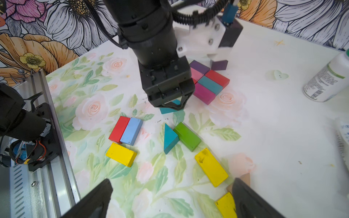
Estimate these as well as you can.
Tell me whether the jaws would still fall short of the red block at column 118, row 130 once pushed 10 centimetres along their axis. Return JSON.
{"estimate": true}
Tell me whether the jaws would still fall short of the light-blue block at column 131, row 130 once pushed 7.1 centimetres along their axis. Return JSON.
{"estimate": true}
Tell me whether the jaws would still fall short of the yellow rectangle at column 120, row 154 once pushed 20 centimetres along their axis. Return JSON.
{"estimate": false}
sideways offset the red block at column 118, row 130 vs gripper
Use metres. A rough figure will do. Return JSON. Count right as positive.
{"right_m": -0.12}
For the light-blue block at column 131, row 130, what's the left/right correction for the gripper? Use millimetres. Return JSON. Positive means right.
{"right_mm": -94}
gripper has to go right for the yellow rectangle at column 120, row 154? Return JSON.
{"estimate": false}
